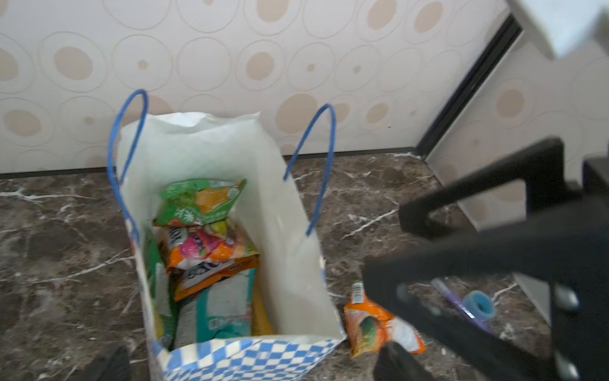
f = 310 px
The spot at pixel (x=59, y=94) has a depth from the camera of 48.8 cm.
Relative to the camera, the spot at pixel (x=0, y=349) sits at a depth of 37.1 cm.
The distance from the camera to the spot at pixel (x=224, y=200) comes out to 47.3 cm.
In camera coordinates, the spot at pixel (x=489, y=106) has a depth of 83.1 cm.
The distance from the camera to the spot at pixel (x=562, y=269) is 9.6 cm.
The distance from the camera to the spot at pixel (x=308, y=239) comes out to 32.2 cm.
